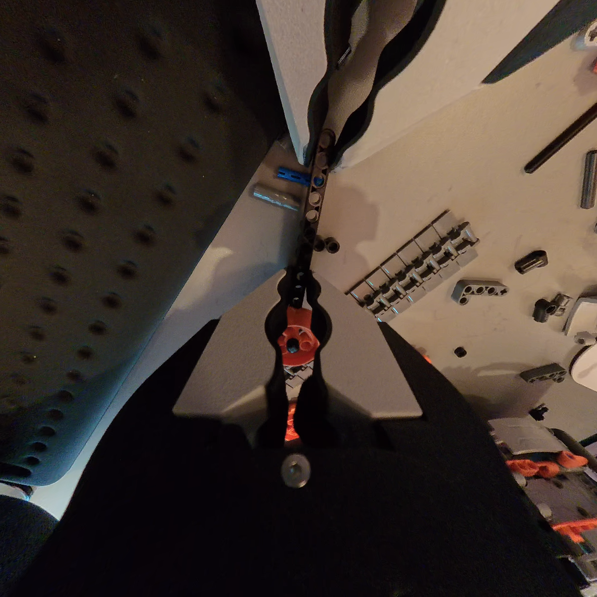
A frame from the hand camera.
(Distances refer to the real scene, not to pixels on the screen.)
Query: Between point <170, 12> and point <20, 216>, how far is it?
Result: Around 102 millimetres.
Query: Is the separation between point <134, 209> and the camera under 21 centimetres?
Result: Yes.
